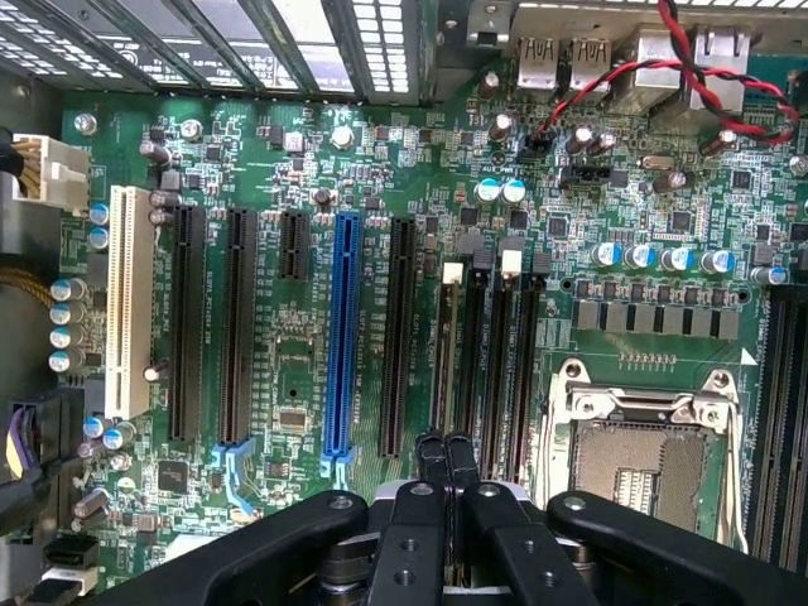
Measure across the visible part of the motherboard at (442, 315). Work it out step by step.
Physical size ≈ 26.9 cm
Opposite edges: (58, 340), (766, 295)
Size in pixels = √((766 − 58)² + (340 − 295)²) = 709 px
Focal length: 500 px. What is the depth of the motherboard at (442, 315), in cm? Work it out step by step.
Depth = focal length × physical size / size in pixels = 500 × 26.9 / 709 = 19.0 cm
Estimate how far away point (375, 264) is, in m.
0.191
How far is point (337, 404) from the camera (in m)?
0.186
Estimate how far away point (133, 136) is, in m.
0.191
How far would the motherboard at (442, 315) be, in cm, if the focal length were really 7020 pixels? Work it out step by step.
Depth = focal length × physical size / size in pixels = 7020 × 26.9 / 709 = 266.3 cm
